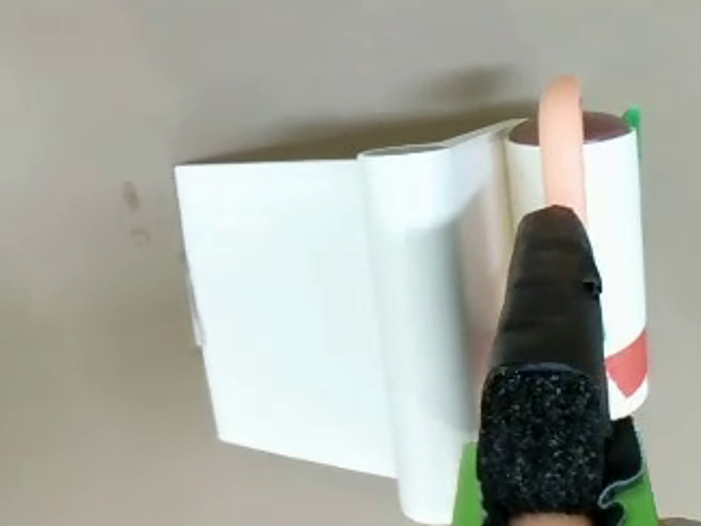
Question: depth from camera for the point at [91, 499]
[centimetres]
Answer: The point at [91, 499] sits about 28.5 cm away.

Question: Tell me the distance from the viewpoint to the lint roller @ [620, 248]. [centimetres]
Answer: Roughly 21.1 cm from the viewpoint.

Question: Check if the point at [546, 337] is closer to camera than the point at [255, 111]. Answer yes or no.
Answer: yes

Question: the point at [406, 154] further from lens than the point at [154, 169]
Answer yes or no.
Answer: no

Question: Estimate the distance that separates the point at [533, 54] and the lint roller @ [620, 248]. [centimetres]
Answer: The distance is about 10.7 cm.

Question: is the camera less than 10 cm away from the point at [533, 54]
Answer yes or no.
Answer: no

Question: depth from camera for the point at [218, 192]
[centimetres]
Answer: It's roughly 25.6 cm from the lens.

